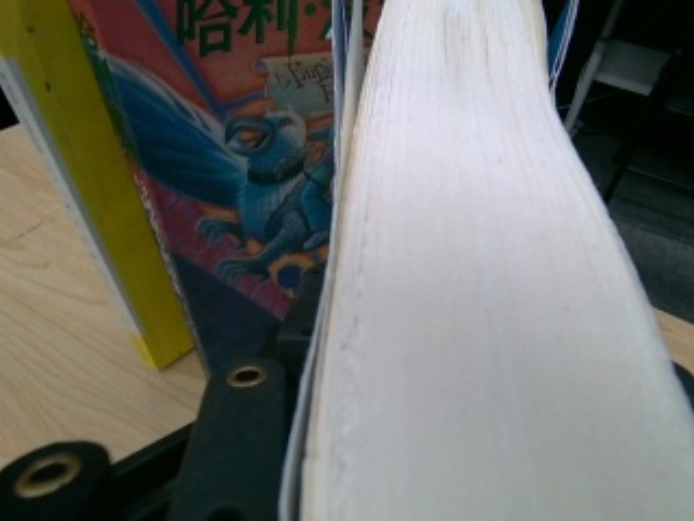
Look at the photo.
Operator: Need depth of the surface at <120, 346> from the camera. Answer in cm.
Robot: Around 32.6cm.
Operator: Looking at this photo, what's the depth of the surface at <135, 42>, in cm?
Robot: The camera is 18.1cm from the surface at <135, 42>.
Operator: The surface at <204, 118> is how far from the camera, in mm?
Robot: Roughly 211mm from the viewpoint.
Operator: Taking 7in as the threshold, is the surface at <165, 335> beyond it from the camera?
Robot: Yep.
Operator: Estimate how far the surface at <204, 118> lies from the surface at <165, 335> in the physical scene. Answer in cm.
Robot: Looks like 14.8cm.
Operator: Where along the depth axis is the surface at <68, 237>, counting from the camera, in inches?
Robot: Roughly 15.6in.
